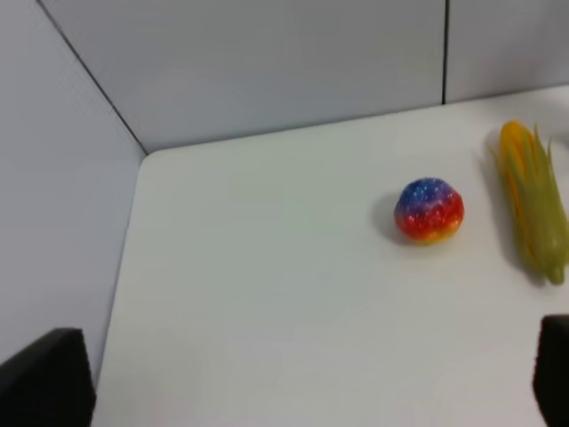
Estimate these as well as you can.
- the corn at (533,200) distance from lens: 52.5 centimeters
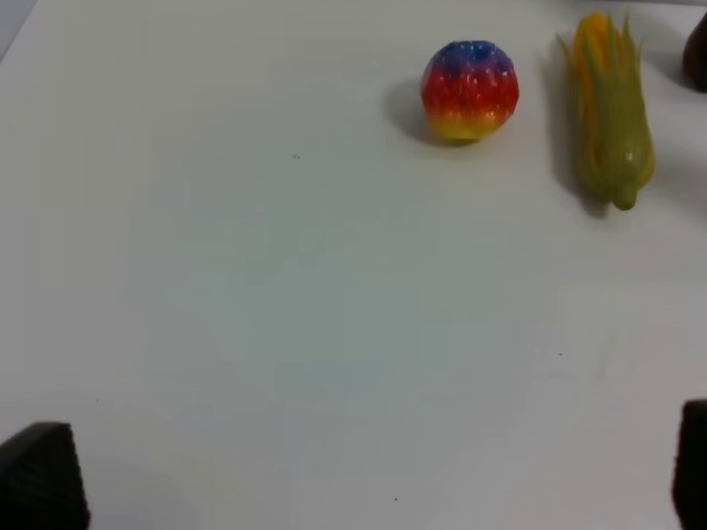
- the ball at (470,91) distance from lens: 49.1 centimeters
